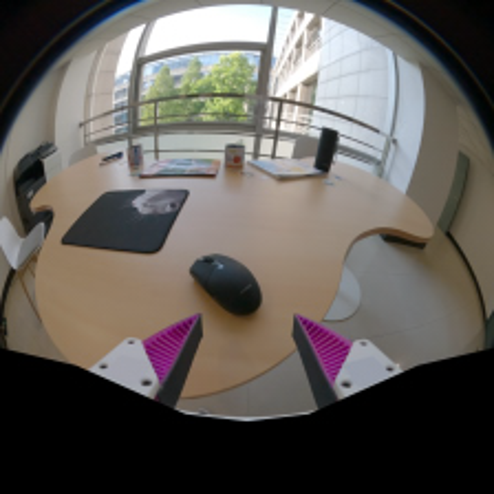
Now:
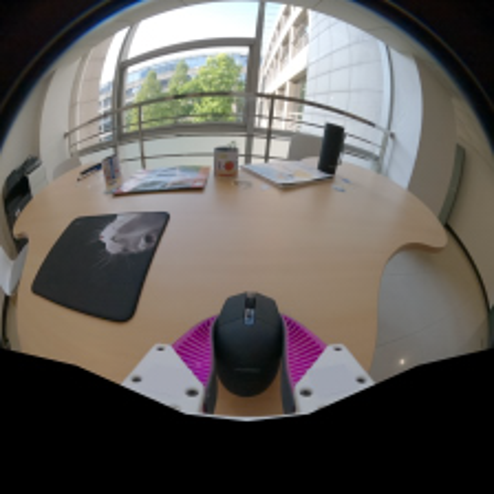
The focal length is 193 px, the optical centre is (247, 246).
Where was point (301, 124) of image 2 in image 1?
[310, 128]
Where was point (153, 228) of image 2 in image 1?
[176, 199]
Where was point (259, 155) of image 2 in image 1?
[266, 154]
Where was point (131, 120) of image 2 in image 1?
[145, 114]
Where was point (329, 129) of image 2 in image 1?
[324, 131]
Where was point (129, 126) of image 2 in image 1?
[144, 120]
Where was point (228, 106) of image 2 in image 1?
[239, 106]
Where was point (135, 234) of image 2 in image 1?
[162, 202]
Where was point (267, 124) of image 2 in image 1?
[275, 126]
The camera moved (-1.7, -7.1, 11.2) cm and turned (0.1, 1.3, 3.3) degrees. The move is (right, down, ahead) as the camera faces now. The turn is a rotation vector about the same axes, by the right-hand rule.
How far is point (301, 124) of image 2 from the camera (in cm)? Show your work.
Same point in image 1: (310, 128)
Lens distortion: too large to triangulate
Depth: about 156.1 cm
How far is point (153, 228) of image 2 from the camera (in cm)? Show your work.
Same point in image 1: (176, 199)
Lens distortion: too large to triangulate
Depth: about 33.0 cm
